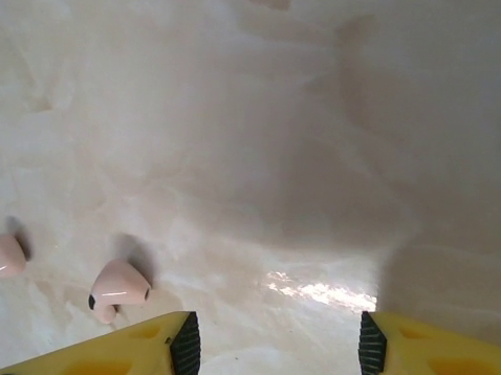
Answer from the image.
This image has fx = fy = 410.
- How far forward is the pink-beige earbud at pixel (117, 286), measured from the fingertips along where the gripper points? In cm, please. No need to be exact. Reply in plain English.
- 3 centimeters.
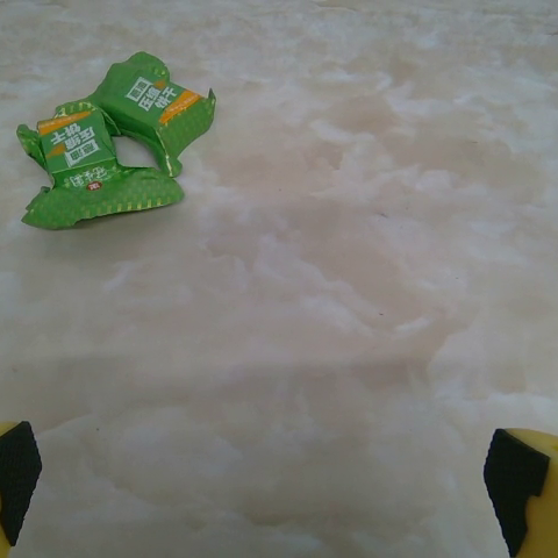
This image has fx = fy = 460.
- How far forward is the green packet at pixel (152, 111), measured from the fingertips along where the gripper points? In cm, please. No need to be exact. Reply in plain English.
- 17 centimeters.
